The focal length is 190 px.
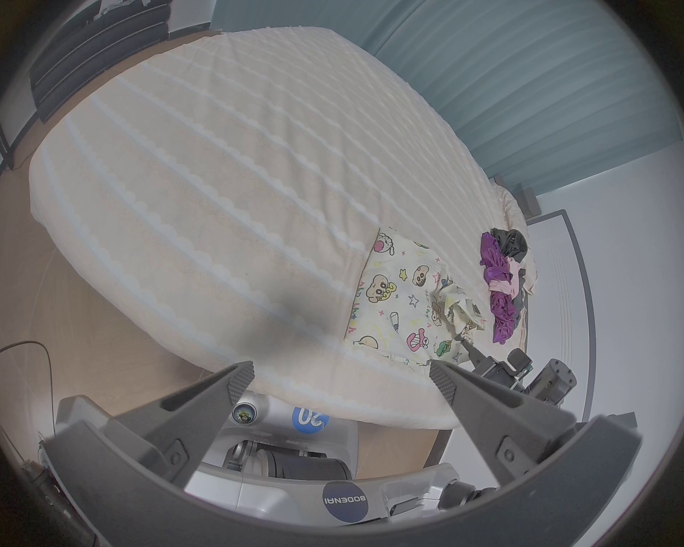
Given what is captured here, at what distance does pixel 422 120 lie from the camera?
627mm

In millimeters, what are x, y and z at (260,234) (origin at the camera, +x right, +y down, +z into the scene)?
(-109, -52, 234)

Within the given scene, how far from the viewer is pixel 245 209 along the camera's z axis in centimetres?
22.9

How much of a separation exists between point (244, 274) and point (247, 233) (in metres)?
0.06

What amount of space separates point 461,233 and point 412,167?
0.26 m

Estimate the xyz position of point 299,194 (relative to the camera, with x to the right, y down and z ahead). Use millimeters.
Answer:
(-67, -124, 275)

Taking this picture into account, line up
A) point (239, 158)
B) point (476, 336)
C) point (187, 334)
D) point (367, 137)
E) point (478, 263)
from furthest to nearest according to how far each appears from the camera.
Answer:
point (478, 263)
point (476, 336)
point (367, 137)
point (239, 158)
point (187, 334)

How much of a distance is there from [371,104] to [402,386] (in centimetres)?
75.1

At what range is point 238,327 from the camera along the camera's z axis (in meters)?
0.20

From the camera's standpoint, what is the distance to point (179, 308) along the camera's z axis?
17.1cm

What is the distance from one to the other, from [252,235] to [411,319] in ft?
0.90

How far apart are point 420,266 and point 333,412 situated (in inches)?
11.46

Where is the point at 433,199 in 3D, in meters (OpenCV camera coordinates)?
(0.260, -0.210, 0.479)

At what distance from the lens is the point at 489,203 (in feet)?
2.66

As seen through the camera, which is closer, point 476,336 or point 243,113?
point 243,113

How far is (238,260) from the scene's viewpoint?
0.21m

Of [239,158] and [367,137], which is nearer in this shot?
[239,158]

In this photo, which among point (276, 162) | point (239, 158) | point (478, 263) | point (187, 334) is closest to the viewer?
point (187, 334)

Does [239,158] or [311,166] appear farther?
[311,166]

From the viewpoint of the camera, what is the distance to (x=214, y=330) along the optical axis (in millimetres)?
187

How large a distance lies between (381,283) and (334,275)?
71 millimetres

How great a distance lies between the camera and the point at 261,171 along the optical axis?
0.819ft

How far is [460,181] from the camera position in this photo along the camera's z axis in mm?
645
